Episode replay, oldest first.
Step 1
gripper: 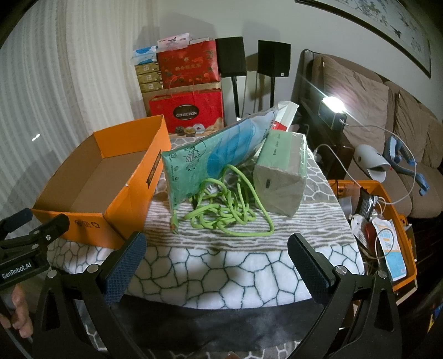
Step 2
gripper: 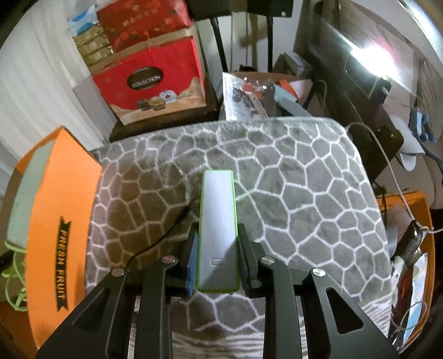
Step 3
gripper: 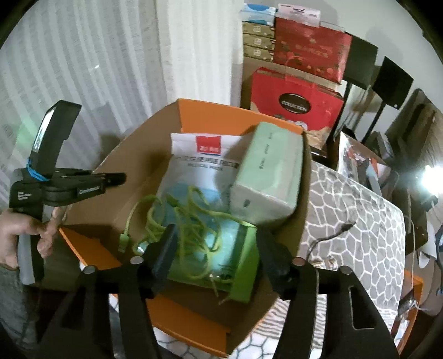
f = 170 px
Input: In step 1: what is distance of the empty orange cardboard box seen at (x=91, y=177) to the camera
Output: 375mm
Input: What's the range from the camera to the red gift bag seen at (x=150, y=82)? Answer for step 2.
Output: 419mm
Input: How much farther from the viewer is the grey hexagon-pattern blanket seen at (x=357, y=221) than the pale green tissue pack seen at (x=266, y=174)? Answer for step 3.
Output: 57mm
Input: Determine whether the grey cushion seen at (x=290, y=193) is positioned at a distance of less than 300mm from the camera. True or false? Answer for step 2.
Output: true
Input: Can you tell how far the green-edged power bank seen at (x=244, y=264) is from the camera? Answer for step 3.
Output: 180mm
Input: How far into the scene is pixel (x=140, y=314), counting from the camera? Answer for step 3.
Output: 42mm
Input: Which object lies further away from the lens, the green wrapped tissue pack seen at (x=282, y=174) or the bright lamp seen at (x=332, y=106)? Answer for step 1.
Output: the bright lamp
